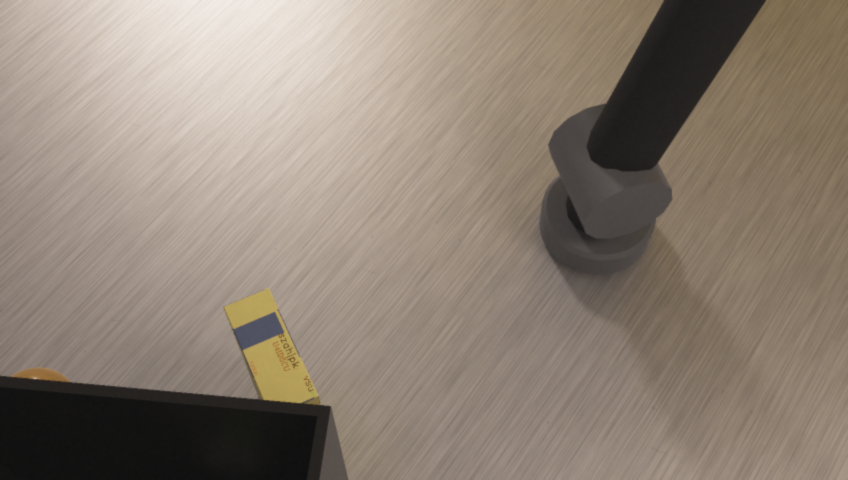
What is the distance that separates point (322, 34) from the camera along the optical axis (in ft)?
3.705

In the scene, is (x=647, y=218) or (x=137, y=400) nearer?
(x=137, y=400)

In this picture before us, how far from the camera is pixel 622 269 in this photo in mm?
962

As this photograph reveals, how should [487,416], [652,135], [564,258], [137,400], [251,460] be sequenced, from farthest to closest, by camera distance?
[564,258], [487,416], [652,135], [251,460], [137,400]

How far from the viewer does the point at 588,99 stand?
1077 mm

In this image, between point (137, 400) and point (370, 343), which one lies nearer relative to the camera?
point (137, 400)

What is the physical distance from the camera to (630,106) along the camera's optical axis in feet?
2.662

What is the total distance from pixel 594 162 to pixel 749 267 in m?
0.214

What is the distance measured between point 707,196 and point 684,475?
0.296m

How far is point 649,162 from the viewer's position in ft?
2.800

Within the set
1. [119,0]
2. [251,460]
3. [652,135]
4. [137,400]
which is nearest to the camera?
[137,400]

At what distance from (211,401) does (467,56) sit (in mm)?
576

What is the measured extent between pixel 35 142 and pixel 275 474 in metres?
0.495

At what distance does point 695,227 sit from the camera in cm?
99.2

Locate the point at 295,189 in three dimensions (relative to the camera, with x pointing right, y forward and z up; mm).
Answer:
(-132, 1020, 52)

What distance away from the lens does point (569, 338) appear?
93.0 cm

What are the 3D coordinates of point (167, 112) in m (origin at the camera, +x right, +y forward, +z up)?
(-0.276, 1.073, 0.137)

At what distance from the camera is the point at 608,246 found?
37.03 inches

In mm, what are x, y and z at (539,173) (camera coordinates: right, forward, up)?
(119, 1027, 69)

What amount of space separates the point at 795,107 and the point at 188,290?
0.663 meters

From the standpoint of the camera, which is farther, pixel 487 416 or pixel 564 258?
pixel 564 258

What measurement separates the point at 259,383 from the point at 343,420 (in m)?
0.184

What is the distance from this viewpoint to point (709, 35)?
0.731 metres
